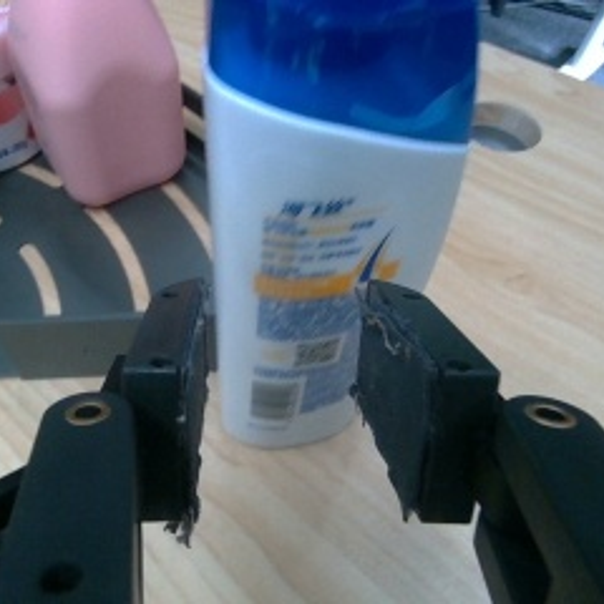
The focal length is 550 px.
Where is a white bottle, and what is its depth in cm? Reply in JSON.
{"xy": [328, 237], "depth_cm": 11.5}
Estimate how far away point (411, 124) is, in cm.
9.6
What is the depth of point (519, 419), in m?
0.07
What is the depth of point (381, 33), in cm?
8.3
